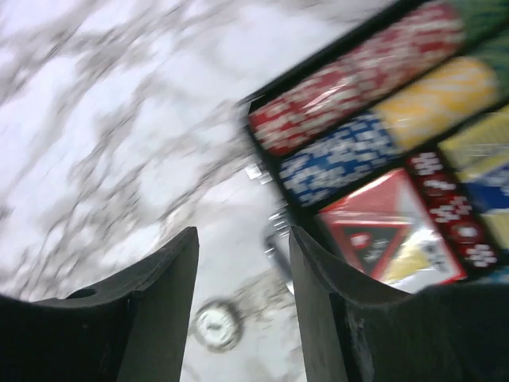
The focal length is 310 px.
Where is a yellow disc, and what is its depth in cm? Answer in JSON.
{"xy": [456, 91], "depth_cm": 20.0}
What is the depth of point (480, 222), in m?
0.219
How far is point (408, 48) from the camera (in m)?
0.204
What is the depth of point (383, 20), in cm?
21.4
